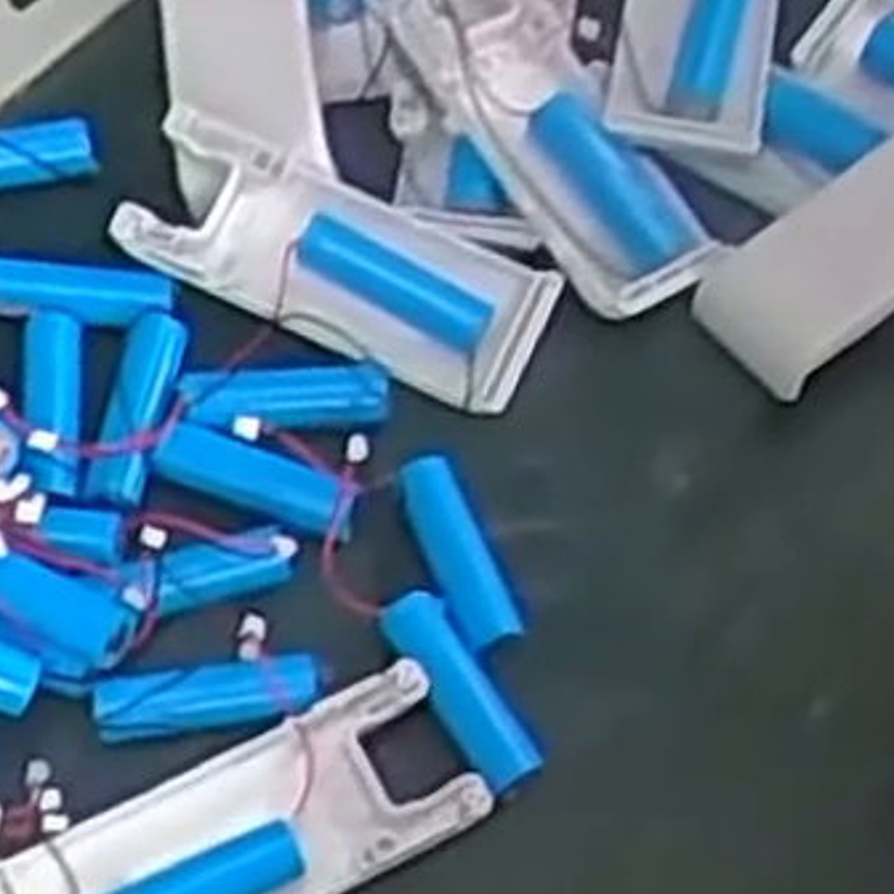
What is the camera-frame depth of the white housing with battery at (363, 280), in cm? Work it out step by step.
Edge pixels: (118, 203), (519, 383)
Real span parallel to the image plane ≈ 10.9 cm
Apparent span = √((519 - 118)² + (383 - 203)²) = 440 px
Focal length ≈ 2020 px
Depth = focal length · real span / apparent span = 2020 · 10.9 / 440 = 50.0 cm
